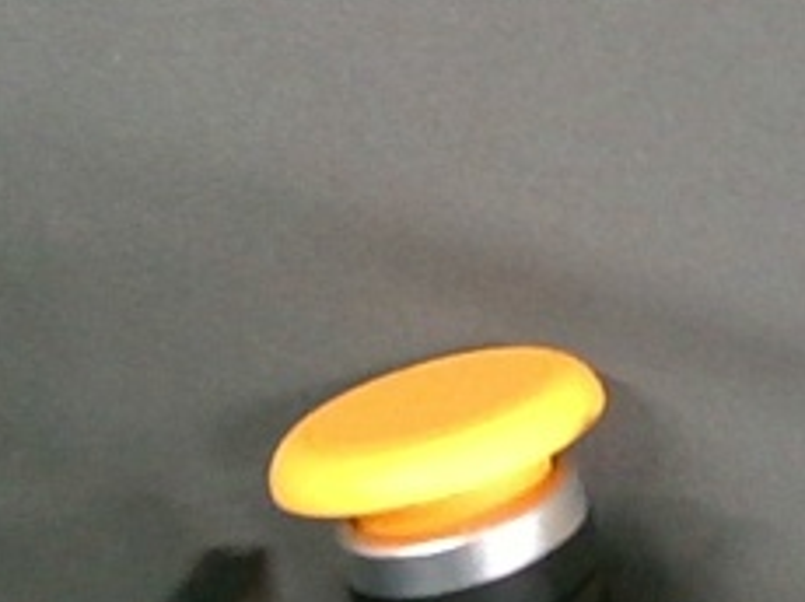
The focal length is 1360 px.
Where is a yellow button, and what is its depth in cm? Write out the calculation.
Pixel: (460, 432)
Edge pixels: (270, 489), (599, 406)
Size in the image = √((599 − 270)² + (489 − 406)²) = 339 px
Physical size ≈ 3.8 cm
Depth = focal length × physical size ÷ size in the image = 1360 × 3.8 ÷ 339 = 15.2 cm
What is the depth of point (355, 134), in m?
0.176
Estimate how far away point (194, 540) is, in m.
0.180
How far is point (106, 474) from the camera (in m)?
0.180
